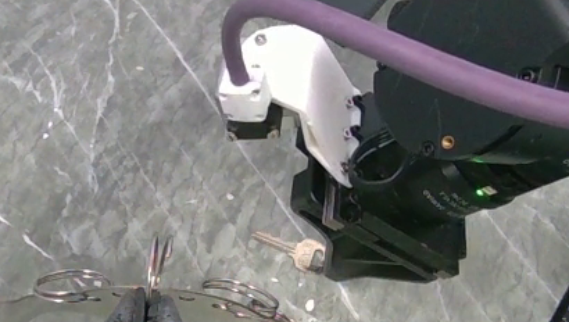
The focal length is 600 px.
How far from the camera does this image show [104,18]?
0.491 m

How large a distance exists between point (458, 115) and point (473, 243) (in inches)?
10.45

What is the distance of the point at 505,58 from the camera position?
0.194m

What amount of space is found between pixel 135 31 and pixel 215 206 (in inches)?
6.65

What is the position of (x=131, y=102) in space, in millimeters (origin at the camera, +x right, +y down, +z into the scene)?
(-118, -46, 456)

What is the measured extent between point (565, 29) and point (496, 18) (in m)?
0.020

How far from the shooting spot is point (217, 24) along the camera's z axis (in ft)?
1.669

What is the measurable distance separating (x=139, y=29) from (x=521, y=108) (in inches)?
15.28

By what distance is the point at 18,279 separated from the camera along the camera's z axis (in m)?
0.370

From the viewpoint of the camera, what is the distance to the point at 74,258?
0.385m

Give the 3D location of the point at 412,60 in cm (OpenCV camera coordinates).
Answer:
(3.2, -2.5, 16.7)

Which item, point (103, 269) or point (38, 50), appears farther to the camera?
point (38, 50)

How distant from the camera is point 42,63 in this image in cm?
45.9

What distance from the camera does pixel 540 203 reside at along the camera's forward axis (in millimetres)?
476

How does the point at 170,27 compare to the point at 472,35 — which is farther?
the point at 170,27

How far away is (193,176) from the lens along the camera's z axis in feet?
1.422

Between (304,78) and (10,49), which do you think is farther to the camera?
(10,49)

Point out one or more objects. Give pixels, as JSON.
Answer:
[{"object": "keyring", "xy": [6, 319]}]
